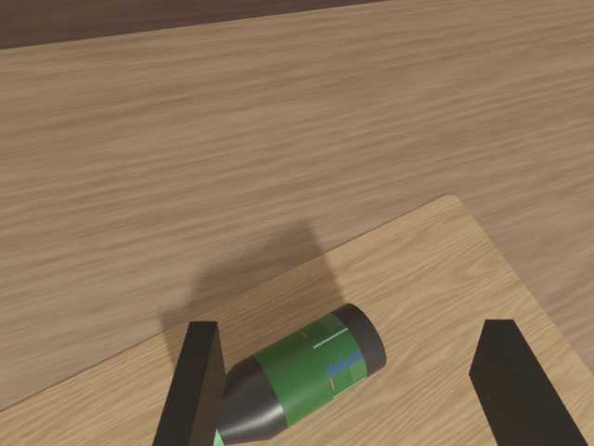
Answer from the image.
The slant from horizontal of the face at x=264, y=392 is 0 degrees.
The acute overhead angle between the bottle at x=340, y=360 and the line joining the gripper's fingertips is 29 degrees.
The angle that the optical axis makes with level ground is 62 degrees.
